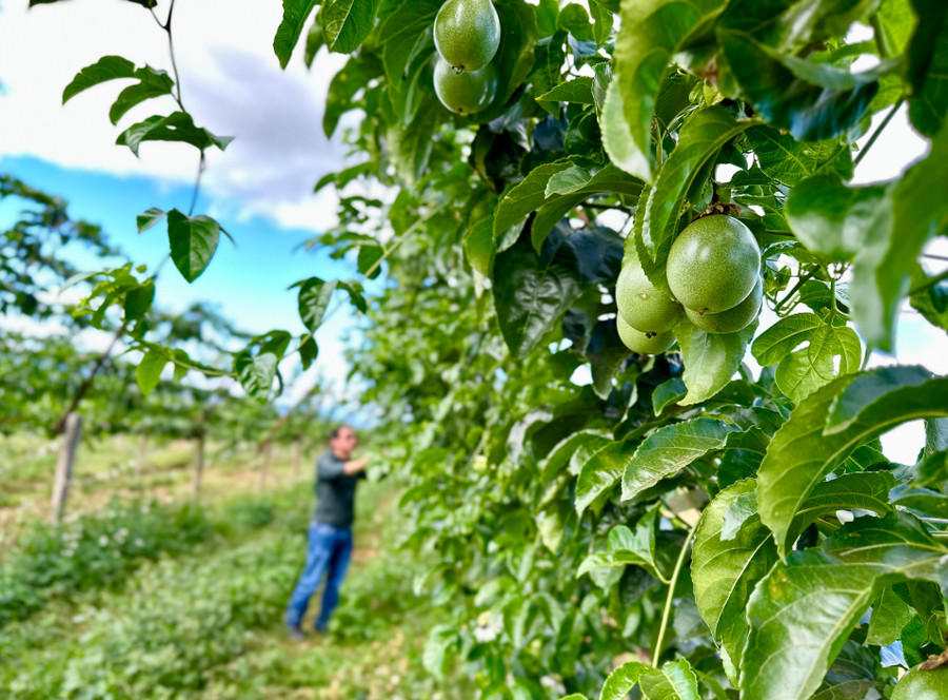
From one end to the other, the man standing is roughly 148.2cm.
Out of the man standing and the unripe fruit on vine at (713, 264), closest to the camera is the unripe fruit on vine.
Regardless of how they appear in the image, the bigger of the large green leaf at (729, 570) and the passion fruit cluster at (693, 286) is the large green leaf.
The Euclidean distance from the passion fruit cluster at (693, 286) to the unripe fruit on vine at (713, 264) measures 2.1cm.
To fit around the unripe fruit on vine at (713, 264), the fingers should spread 6.8cm.
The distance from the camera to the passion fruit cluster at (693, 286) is 51.2cm.
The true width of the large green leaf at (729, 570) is 6.6cm.
